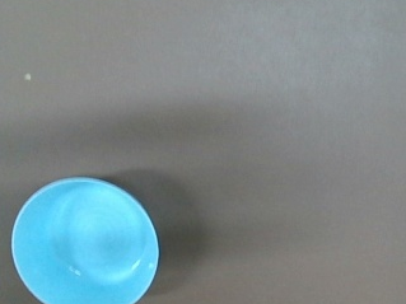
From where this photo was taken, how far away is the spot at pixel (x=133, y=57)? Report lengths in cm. Approximately 43.0 centimetres
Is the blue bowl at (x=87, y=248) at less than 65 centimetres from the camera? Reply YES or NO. YES
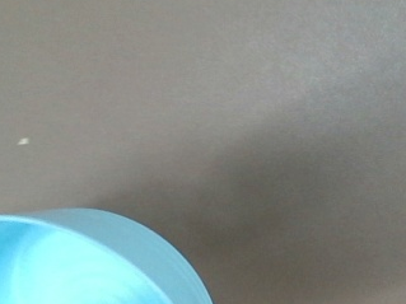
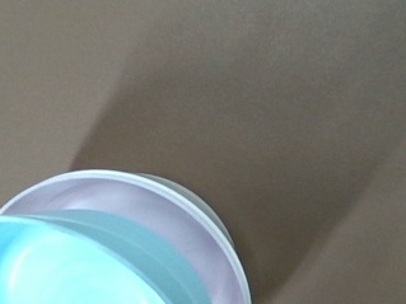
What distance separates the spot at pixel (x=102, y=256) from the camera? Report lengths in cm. Approximately 17.7 centimetres
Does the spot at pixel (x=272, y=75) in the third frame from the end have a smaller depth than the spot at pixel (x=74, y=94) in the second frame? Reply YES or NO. NO
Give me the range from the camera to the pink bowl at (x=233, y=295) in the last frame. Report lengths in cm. Approximately 22.3 centimetres
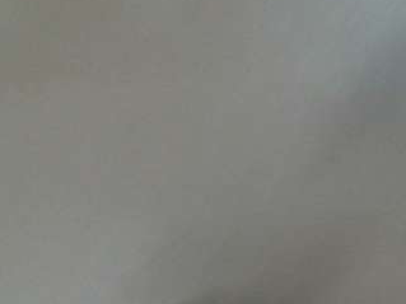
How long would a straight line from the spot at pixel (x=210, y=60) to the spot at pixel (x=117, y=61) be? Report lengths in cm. Approximately 6.2 centimetres
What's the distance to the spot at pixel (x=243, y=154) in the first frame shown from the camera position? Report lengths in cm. Approximately 43.4 centimetres
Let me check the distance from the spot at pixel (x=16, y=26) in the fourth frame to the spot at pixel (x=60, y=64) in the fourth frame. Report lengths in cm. Approximately 4.0 centimetres
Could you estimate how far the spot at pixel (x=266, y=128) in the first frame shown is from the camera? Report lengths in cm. Approximately 43.0 centimetres
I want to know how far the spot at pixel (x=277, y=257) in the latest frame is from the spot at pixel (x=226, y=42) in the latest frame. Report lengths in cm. Approximately 14.4 centimetres
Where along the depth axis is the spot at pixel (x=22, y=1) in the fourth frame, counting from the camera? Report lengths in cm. Approximately 35.3 centimetres
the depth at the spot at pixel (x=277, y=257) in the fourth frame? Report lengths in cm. Approximately 32.1 centimetres
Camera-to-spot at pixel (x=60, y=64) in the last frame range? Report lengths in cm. Approximately 34.9 centimetres
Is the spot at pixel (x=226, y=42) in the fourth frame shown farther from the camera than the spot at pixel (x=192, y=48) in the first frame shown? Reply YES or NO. NO
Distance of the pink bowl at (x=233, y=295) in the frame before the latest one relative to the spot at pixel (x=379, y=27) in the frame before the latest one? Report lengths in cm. Approximately 13.5 centimetres
